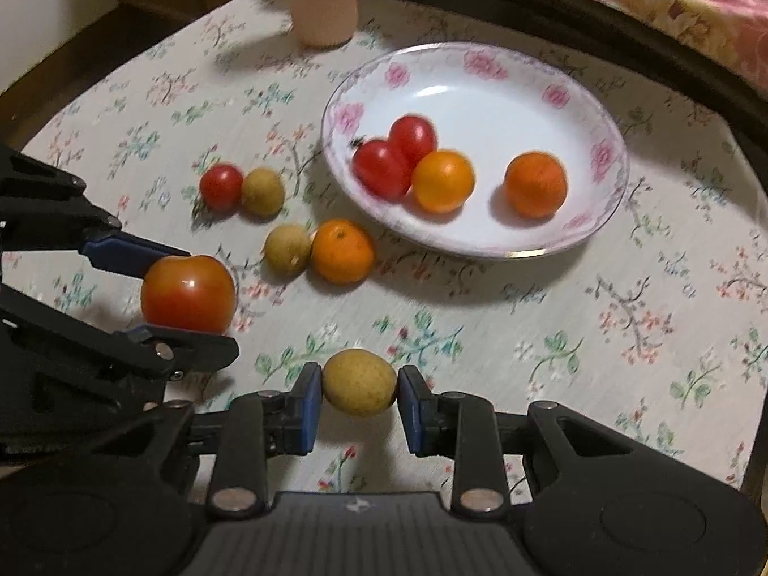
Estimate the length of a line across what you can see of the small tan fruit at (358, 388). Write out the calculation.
Actual size: about 2.2 cm
Endpoints: (355, 415), (363, 349)
Apparent size = sqrt((363 - 355)^2 + (415 - 349)^2) = 66 px
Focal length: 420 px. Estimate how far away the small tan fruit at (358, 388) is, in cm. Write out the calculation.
Depth = focal length * actual size / apparent size = 420 * 2.2 / 66 = 14.0 cm
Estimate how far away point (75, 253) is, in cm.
24.3
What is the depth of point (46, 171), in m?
0.134
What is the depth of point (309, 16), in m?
0.303
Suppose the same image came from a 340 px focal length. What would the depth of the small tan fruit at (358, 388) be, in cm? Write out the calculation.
Depth = focal length * actual size / apparent size = 340 * 2.2 / 66 = 11.3 cm
